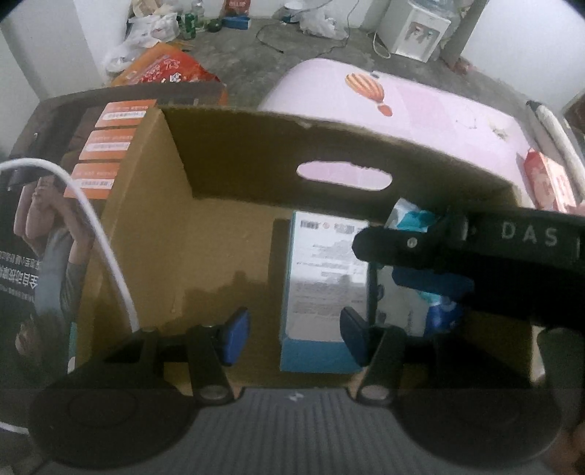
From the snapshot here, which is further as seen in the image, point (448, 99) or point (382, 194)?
point (448, 99)

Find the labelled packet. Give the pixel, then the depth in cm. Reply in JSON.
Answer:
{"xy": [325, 277], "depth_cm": 20.5}

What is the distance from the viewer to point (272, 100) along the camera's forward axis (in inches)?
12.42

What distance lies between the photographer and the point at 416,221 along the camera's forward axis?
21.5cm

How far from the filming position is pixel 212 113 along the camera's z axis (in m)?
0.141

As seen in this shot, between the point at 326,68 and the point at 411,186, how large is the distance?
260 mm

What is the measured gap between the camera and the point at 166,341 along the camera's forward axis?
0.289 ft

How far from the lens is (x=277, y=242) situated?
22.5cm

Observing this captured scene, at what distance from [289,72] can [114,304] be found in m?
0.383

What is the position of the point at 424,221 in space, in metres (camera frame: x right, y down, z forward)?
(0.111, -0.023, 0.215)

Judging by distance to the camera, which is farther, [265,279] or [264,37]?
[264,37]

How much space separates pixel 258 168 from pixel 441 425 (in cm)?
18.6

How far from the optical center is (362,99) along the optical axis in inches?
12.70

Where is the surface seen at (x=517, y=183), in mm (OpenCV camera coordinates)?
(382, -112, 342)

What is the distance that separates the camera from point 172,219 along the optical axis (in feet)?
0.595

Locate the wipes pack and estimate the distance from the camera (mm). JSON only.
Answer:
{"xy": [412, 217], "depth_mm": 216}

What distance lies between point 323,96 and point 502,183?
240 millimetres

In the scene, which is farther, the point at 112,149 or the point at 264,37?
the point at 264,37

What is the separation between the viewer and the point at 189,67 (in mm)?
801
